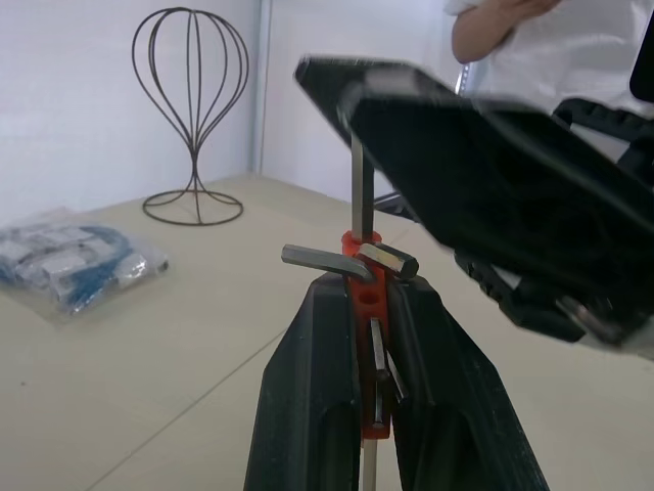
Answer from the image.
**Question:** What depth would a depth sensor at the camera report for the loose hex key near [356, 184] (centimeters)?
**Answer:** About 8.9 centimetres.

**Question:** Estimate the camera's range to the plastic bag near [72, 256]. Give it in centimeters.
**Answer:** About 42.5 centimetres.

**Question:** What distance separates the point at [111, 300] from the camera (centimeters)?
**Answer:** About 40.9 centimetres.

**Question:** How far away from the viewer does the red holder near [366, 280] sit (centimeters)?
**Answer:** About 8.3 centimetres.

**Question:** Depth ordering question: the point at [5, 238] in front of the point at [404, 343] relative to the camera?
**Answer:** No.

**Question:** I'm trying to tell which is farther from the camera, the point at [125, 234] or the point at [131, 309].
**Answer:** The point at [125, 234].

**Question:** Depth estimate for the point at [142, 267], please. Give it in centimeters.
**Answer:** About 44.4 centimetres.

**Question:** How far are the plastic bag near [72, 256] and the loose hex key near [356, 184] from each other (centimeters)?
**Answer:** About 43.7 centimetres.

